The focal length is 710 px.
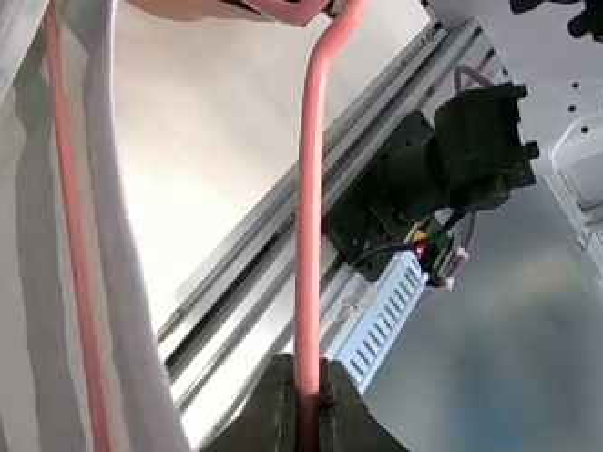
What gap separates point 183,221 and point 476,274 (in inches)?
13.40

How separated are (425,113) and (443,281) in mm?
177

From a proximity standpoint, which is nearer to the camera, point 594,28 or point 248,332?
point 594,28

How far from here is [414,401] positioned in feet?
1.955

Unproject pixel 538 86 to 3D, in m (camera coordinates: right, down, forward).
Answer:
(0.181, -0.106, 0.542)

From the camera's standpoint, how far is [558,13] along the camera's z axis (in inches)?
31.34

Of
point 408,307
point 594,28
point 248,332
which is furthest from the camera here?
point 408,307

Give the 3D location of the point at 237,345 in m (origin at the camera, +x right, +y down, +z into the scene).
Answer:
(-0.044, 0.084, 0.494)

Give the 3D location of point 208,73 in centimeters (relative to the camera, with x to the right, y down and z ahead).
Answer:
(-7.0, -11.4, 54.8)

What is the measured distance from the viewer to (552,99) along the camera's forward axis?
1.751 feet

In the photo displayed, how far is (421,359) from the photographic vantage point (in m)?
0.618

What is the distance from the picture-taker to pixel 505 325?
28.40 inches

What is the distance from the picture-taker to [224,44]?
22.35 inches

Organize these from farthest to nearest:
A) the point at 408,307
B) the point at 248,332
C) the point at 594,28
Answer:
1. the point at 408,307
2. the point at 248,332
3. the point at 594,28

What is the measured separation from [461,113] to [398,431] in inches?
10.22

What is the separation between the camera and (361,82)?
0.675 m

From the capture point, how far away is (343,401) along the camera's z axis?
0.350 ft

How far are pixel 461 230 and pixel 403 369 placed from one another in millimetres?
177

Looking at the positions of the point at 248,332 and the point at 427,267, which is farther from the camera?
the point at 427,267

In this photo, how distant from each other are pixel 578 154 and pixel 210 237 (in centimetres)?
28.3

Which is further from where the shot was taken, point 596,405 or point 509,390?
point 596,405

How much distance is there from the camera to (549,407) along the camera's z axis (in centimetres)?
73.6
